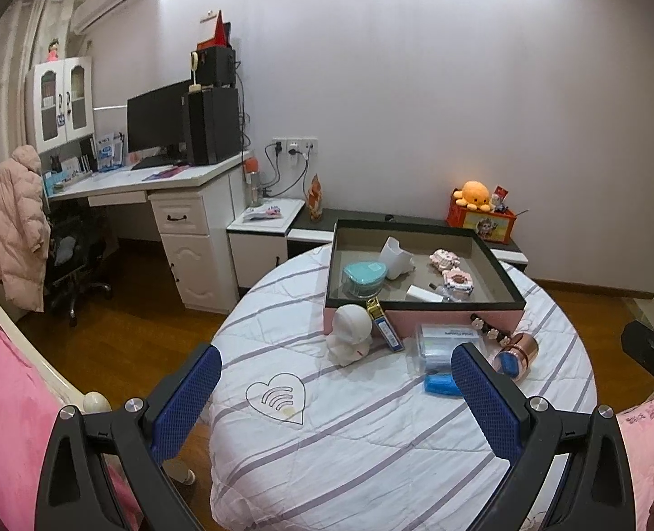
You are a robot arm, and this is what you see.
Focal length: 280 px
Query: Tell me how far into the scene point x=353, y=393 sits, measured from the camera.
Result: Roughly 28.0 centimeters.
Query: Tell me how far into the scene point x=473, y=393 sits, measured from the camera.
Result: Roughly 8.3 centimeters.
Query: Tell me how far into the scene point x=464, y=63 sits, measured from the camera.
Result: Roughly 99.1 centimeters.
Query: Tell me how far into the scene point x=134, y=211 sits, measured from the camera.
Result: Roughly 181.2 centimeters.
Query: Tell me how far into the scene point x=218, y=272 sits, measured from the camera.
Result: Roughly 123.7 centimeters.
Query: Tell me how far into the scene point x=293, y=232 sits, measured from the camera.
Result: Roughly 128.7 centimeters.
